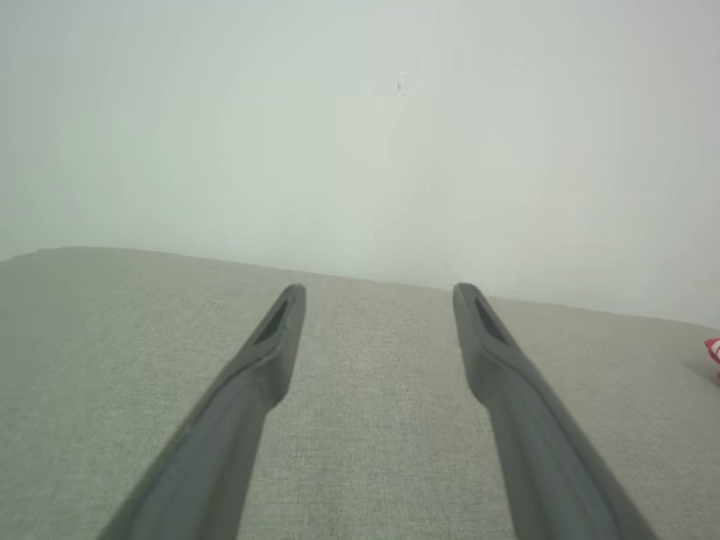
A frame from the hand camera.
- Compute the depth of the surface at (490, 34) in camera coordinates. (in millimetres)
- 497 millimetres
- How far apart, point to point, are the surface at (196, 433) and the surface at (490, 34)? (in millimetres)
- 595 millimetres
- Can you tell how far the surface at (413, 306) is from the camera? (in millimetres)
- 404 millimetres
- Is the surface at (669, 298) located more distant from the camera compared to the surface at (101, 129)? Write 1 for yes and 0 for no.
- 1
